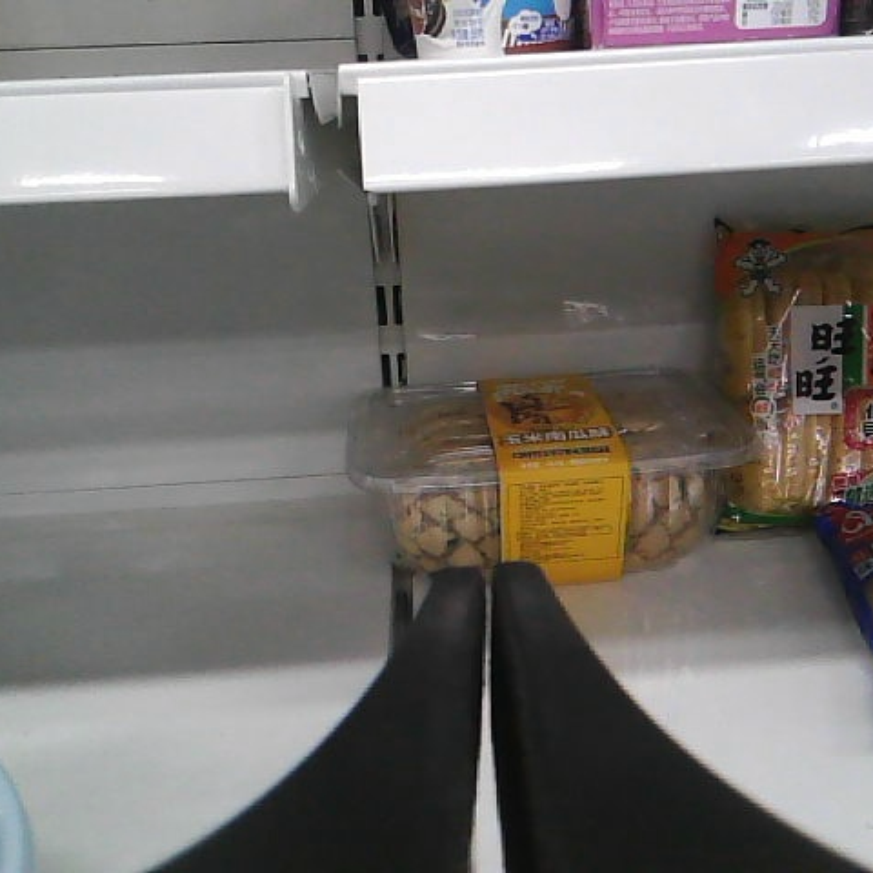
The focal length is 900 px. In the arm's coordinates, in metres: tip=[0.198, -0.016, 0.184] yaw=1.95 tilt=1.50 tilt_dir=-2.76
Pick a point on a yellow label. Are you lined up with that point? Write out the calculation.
Yellow label: pixel (564, 464)
Spot straight below the gripper: below the picture
Offset right in the picture ≈ 0.044 m
Offset up in the picture ≈ 0.341 m
Picture right, in the arm's axes = (cos(yaw), sin(yaw)) = (cos(1.95), sin(1.95)) = (-0.370, 0.929)
Picture up, in the arm's axes = (-sin(yaw), cos(yaw)) = (-0.929, -0.370)
Move = offset right × picture right + offset up × picture up = 0.044 × (-0.370, 0.929) + 0.341 × (-0.929, -0.370) = (-0.333, -0.085) m
New position = tip + move = (0.198, -0.016) + (-0.333, -0.085) = (-0.135, -0.101) m
Length of the move = √((-0.333)² + (-0.085)²) = 0.344 m
Lined up (within 0.02 m)? 0.344 ≥ 0.02, so no
